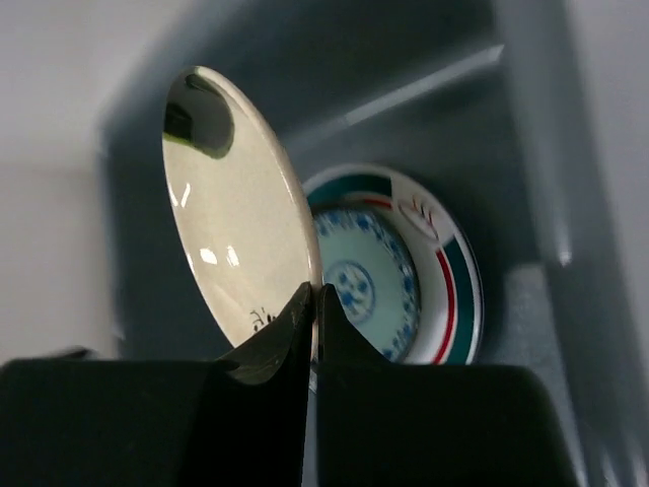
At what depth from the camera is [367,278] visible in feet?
1.043

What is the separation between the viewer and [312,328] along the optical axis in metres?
0.105

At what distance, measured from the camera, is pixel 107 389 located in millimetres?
32

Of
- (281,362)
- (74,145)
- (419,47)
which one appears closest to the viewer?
(281,362)

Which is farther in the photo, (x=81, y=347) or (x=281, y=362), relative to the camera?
(x=81, y=347)

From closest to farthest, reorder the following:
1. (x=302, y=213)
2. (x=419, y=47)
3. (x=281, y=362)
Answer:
(x=281, y=362) → (x=302, y=213) → (x=419, y=47)

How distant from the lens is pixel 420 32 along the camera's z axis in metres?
0.253

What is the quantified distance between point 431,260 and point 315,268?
14.3cm

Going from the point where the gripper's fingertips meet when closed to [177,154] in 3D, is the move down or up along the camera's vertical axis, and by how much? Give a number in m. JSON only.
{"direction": "up", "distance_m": 0.060}

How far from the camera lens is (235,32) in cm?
23.6

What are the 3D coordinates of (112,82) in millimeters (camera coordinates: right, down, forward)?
(-258, -184, 459)

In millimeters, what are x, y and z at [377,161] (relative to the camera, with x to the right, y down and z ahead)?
(36, -65, 327)

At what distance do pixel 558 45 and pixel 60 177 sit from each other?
2.595ft

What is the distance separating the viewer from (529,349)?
254 millimetres

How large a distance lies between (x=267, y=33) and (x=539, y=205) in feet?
0.651

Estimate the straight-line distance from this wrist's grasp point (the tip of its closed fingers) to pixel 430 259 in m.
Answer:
0.142

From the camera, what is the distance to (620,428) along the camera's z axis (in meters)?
0.220

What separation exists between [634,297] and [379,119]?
0.696ft

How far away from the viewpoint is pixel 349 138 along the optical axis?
34.5cm

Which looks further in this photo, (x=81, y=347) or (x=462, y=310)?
(x=81, y=347)

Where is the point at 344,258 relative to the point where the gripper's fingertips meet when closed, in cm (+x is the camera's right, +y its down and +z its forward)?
(1.5, -0.4, 18.4)

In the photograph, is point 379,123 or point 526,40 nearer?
point 526,40

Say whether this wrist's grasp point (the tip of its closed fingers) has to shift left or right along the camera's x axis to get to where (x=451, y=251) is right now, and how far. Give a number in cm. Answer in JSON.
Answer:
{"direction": "right", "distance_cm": 8.3}

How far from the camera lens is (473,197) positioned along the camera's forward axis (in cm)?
27.5

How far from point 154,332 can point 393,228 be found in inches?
9.22

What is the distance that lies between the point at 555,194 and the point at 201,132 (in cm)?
20.6

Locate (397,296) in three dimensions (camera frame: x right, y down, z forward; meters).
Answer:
(0.048, 0.042, 0.299)
